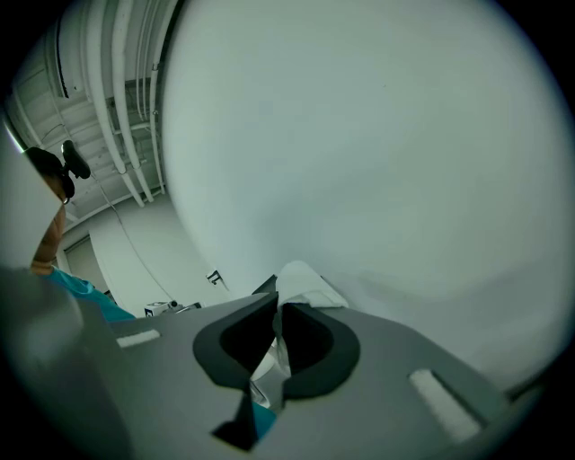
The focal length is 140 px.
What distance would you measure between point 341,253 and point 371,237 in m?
0.058

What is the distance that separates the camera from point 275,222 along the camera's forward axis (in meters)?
0.284

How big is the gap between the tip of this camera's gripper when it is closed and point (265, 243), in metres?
0.244

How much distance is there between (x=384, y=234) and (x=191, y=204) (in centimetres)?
98.7

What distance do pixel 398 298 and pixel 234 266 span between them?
0.675 m

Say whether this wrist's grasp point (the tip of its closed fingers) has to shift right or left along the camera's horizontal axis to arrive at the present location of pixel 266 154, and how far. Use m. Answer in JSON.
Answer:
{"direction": "left", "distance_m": 0.029}

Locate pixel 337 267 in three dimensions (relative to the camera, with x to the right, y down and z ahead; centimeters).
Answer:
(8.8, 6.9, 22.5)

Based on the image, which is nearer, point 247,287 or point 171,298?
point 247,287

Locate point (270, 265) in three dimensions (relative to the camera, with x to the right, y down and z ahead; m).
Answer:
(-0.047, 0.109, 0.381)

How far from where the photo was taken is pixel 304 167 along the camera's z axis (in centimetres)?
18.6

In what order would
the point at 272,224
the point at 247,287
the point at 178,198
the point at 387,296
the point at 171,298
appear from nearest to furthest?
the point at 387,296 → the point at 272,224 → the point at 247,287 → the point at 178,198 → the point at 171,298

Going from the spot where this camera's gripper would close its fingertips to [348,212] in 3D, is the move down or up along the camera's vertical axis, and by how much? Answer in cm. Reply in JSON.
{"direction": "up", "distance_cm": 7.4}

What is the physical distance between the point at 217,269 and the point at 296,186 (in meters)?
1.206

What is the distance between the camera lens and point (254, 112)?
19.3cm

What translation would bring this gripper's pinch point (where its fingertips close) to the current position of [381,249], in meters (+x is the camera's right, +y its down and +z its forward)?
(0.135, -0.024, 0.055)

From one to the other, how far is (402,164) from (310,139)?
0.115 m

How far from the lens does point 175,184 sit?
1.017 metres

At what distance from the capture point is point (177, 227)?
191.7 cm

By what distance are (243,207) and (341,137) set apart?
279 millimetres

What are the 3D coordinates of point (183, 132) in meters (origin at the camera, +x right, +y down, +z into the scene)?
(-0.456, -0.421, 0.438)

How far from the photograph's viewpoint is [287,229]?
26.8 cm

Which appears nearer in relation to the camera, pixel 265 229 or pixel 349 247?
pixel 349 247

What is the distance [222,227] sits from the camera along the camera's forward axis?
522 mm

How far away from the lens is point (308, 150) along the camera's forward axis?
17.0 centimetres

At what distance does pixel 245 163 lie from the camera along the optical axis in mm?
264

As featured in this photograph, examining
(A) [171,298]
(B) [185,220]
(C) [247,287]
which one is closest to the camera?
(C) [247,287]

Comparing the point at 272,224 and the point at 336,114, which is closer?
the point at 336,114
